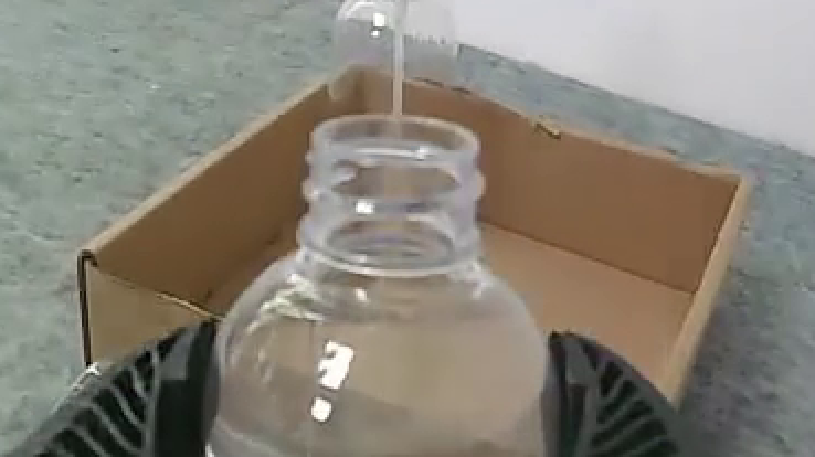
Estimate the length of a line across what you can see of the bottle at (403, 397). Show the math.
Real span ≈ 3.9 cm
Opposite edges: (210, 397), (544, 397)
Span in pixels = 544 - 210 = 334 px
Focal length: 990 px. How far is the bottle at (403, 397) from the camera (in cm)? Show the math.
Distance from the camera = focal length × real span / span in pixels = 990 × 3.9 / 334 = 11.6 cm
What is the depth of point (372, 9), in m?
0.330
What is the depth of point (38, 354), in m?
0.306
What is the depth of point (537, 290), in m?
0.347
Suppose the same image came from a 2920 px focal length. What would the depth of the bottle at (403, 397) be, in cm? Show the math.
Distance from the camera = focal length × real span / span in pixels = 2920 × 3.9 / 334 = 34.1 cm
